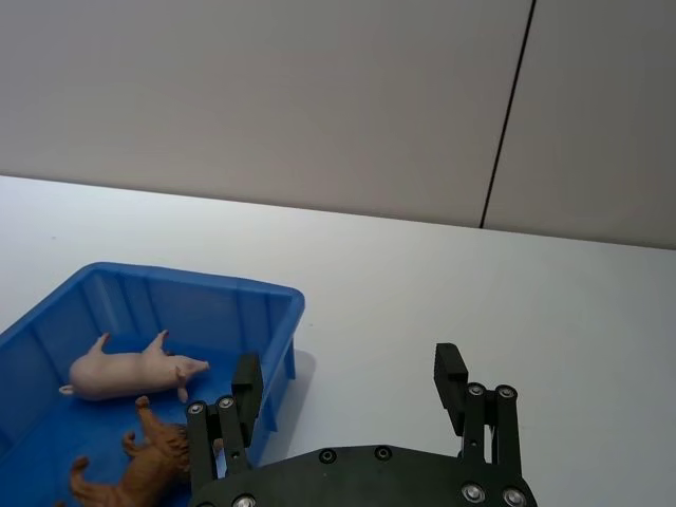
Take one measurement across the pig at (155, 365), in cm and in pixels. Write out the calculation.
Real size ~ 9.1 cm
Edge pixels: (74, 363), (208, 367)
Size in pixels = sqrt((208 - 74)**2 + (367 - 363)**2) = 134 px
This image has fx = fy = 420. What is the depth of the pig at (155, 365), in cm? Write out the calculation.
Distance = focal length * real size / size in pixels = 420 * 9.1 / 134 = 28.5 cm
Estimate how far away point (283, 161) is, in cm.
53.9
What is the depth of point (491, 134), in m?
0.466
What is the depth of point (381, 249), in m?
0.481
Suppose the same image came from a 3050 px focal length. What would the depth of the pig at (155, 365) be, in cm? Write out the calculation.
Distance = focal length * real size / size in pixels = 3050 * 9.1 / 134 = 207.1 cm
